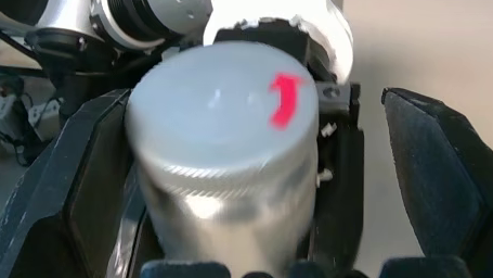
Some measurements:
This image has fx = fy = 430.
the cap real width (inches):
2
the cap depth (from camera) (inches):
4
